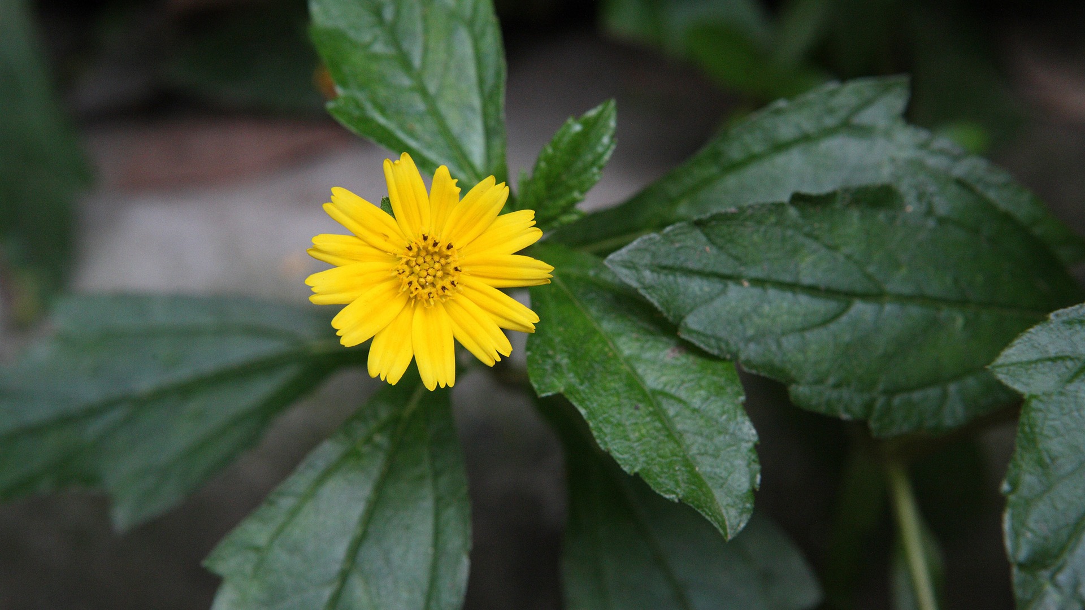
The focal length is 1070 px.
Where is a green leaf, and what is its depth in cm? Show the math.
Location: (645, 390)
Endpoints: (538, 251), (751, 509)
Apparent size = √((751 − 538)² + (509 − 251)²) = 335 px
True size ≈ 3.3 cm
Depth = focal length × true size ÷ apparent size = 1070 × 3.3 ÷ 335 = 10.5 cm
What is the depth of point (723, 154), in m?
0.126
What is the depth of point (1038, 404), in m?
0.101
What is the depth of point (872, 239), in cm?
11.5
